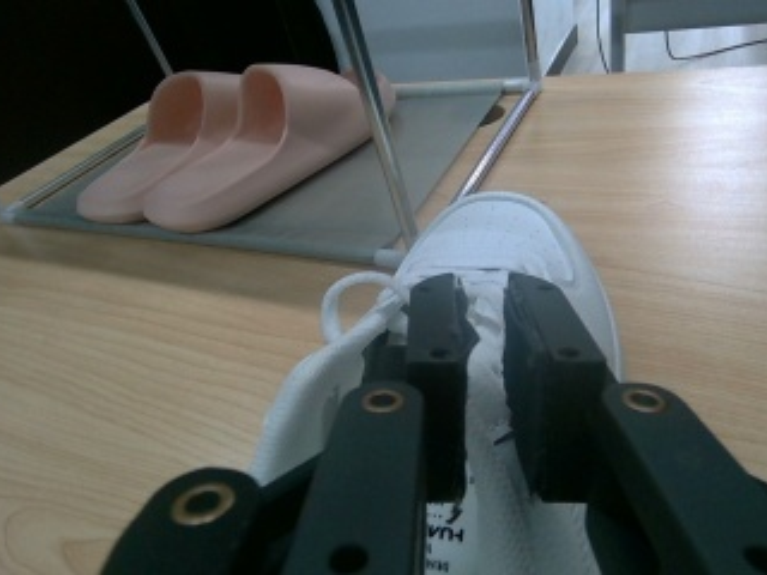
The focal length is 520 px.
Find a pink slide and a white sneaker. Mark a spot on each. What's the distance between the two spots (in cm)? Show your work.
Pink slide: pixel (192, 104), depth ≈ 50.8 cm
White sneaker: pixel (506, 545), depth ≈ 9.3 cm
Gap across the image ≈ 33.9 cm
Depth gap = 50.8 - 9.3 = 41.5 cm
Total distance = √(gap across the image² + depth gap²) = √(33.9² + 41.5²) = 53.6 cm
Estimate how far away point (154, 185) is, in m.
0.431
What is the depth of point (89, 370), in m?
0.317
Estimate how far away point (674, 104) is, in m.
0.409
